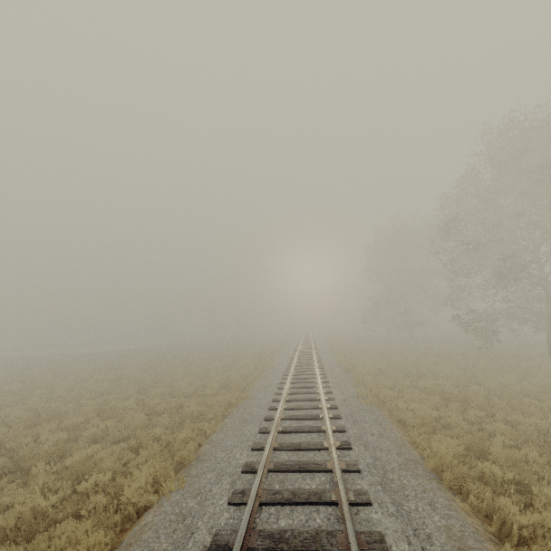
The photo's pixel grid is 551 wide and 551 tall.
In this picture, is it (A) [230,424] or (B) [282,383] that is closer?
(A) [230,424]

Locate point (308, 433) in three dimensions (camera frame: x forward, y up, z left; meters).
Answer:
(8.06, -4.48, -0.94)

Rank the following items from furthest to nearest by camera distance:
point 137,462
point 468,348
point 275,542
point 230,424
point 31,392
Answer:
1. point 468,348
2. point 31,392
3. point 230,424
4. point 137,462
5. point 275,542

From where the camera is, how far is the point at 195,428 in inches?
376

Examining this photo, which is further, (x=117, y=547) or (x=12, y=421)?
(x=12, y=421)

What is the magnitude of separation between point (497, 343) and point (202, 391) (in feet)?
101

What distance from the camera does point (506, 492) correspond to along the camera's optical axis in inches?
239

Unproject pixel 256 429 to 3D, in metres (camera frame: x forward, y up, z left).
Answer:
(8.61, -4.64, 0.55)

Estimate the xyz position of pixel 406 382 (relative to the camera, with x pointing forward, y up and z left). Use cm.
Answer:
(1477, -559, -677)

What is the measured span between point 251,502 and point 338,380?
11683mm

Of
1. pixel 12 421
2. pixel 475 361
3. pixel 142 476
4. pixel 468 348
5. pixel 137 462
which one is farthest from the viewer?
pixel 468 348

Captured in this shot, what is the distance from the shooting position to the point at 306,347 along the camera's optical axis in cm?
3250

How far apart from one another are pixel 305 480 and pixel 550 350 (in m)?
24.6

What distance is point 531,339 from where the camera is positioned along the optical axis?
31.5 m

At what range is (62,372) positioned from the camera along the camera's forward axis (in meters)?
24.5

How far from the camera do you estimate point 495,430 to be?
27.9 feet

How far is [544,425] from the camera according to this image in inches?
335

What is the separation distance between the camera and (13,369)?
28.1m

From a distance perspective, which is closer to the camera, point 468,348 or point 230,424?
point 230,424

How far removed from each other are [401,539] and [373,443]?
11.9ft

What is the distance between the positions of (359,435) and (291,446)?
2.03 m

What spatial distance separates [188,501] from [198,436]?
4273mm
